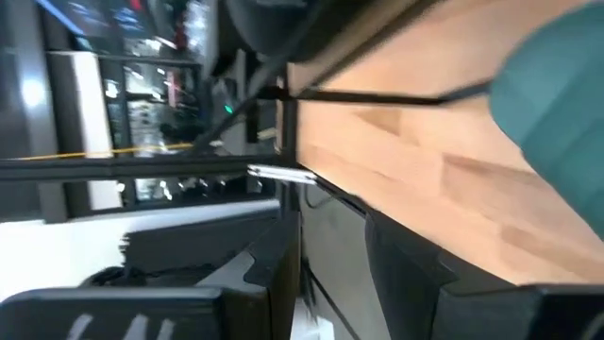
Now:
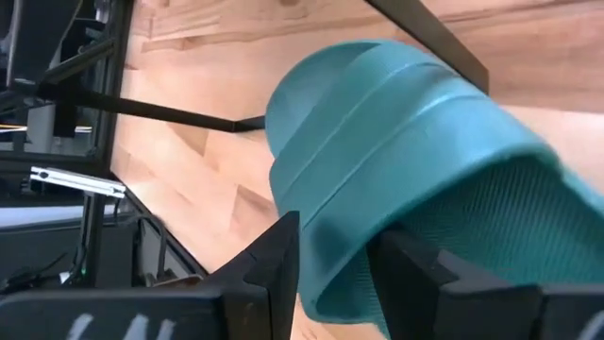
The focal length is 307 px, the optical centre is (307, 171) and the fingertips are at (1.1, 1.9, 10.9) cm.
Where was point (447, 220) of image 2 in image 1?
out of view
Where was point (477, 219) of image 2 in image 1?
out of view
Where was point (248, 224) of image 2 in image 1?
[462, 187]
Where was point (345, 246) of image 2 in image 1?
out of view
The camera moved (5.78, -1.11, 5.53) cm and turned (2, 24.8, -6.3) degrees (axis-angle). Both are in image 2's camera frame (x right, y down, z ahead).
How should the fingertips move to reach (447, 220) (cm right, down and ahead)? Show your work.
In image 1: out of view, so can't triangulate
Depth ≈ 10.5 cm
Right of the camera = (x − centre x) × depth ÷ focal length = (447 − 307) × 10.5 ÷ 307 = 4.8 cm
Down from the camera = (y − centre y) × depth ÷ focal length = (220 − 171) × 10.5 ÷ 307 = 1.7 cm
Offset = (right, down, depth) − fingertips = (4.8, 1.7, 10.5) − (1.1, 1.9, 10.9) = (3.7, -0.2, -0.4) cm
Between the fingers? maybe
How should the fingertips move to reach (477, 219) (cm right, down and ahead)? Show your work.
In image 1: out of view, so can't triangulate
Depth ≈ 10.4 cm
Right of the camera = (x − centre x) × depth ÷ focal length = (477 − 307) × 10.4 ÷ 307 = 5.8 cm
Down from the camera = (y − centre y) × depth ÷ focal length = (219 − 171) × 10.4 ÷ 307 = 1.6 cm
Offset = (right, down, depth) − fingertips = (5.8, 1.6, 10.4) − (1.1, 1.9, 10.9) = (4.7, -0.3, -0.5) cm
Between the fingers? maybe
